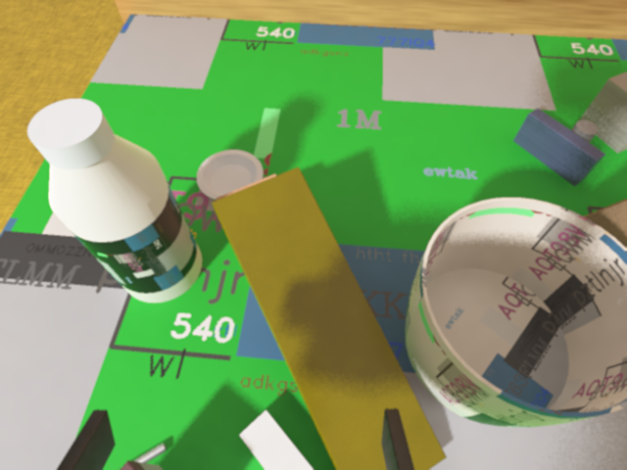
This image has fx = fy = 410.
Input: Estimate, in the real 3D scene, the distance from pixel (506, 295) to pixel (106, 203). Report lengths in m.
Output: about 0.238 metres
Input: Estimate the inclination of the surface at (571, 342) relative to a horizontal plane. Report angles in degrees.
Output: about 80 deg
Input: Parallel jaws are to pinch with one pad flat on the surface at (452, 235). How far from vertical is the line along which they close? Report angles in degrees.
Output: about 88 deg
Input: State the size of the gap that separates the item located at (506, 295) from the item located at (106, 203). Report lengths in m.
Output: about 0.135 metres
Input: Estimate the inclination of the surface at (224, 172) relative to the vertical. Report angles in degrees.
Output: about 90 deg
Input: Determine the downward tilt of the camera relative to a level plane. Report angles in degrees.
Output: about 58 deg
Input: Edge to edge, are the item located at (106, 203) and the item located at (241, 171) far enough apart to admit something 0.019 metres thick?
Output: yes
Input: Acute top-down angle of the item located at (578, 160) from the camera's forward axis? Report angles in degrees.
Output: about 35 deg
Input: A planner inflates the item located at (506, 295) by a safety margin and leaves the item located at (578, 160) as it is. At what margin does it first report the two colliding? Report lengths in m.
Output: about 0.105 metres
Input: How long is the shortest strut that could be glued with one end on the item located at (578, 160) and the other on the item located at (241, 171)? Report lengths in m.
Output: about 0.211 metres
